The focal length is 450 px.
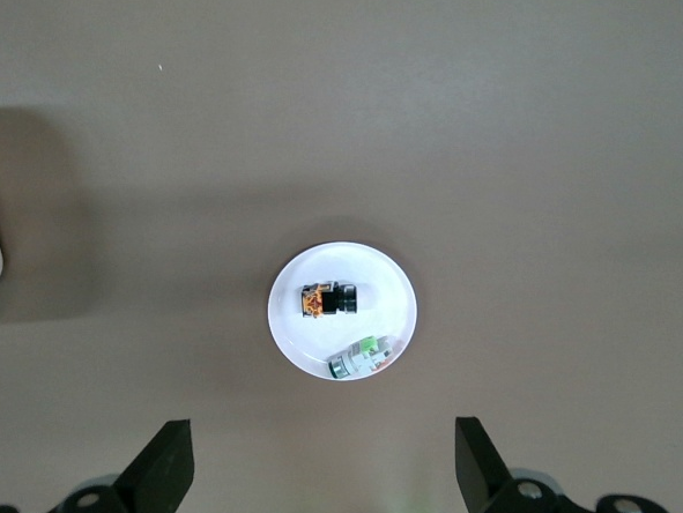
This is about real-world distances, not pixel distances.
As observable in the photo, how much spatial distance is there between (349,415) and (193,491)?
262 mm

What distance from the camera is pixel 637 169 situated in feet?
1.716

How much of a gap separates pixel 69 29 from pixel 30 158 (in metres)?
0.153

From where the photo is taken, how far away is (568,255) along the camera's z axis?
551mm

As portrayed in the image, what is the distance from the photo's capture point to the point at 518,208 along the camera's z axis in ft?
1.762

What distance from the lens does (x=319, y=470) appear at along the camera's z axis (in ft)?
2.091

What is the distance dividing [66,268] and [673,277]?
30.29 inches

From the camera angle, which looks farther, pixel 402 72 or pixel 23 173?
pixel 23 173

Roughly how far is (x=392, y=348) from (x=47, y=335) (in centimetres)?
44.9

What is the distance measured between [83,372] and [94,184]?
0.836ft

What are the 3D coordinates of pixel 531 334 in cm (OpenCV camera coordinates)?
(25.0, 10.3, 58.0)

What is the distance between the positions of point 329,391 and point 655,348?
1.452 feet

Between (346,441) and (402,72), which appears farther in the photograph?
(346,441)

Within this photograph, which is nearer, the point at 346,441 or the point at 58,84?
the point at 58,84

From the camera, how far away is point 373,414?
2.011 feet

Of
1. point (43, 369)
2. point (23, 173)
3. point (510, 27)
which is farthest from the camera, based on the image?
point (43, 369)

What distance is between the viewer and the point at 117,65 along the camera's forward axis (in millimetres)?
502

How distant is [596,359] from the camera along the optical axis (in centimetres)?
58.8

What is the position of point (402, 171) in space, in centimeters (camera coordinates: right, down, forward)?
(7.2, -10.0, 52.8)

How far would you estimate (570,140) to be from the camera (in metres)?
0.516

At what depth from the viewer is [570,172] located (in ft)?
1.723

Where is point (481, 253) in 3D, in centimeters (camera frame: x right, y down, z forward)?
(17.4, -0.4, 55.2)

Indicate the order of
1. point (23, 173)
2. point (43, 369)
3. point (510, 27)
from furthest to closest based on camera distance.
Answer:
point (43, 369)
point (23, 173)
point (510, 27)
